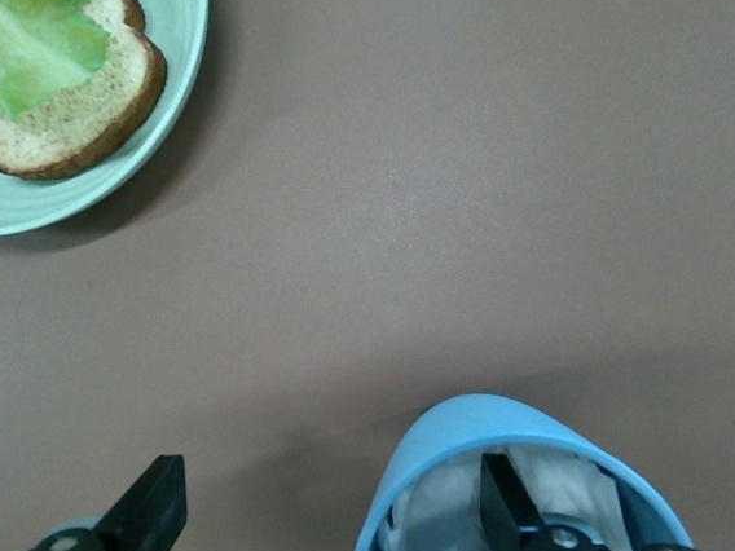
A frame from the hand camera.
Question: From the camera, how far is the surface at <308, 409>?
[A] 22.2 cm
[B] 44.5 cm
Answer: A

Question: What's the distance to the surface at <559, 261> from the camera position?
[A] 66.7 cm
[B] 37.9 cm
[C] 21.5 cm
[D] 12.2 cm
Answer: C

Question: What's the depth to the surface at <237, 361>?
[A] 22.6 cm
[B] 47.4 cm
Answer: A

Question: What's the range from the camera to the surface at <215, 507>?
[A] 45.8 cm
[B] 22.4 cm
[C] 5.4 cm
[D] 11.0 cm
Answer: B

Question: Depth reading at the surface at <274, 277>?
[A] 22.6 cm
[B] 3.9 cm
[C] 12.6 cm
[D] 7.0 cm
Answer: A

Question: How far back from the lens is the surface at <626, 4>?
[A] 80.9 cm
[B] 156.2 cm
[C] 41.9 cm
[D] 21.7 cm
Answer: D

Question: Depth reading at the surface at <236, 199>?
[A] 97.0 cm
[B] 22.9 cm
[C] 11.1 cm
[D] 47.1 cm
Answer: B

